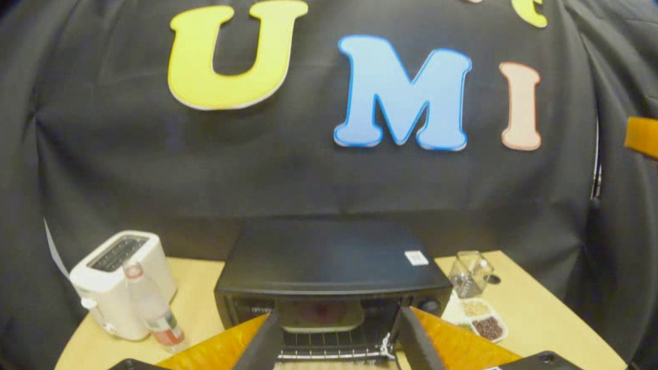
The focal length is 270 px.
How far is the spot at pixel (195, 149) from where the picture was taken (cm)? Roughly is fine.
59
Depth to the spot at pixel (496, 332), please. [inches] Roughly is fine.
15
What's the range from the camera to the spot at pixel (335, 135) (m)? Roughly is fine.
0.62
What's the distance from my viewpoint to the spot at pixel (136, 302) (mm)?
309
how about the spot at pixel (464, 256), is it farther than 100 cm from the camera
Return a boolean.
False
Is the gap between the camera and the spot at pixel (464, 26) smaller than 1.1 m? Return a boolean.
True
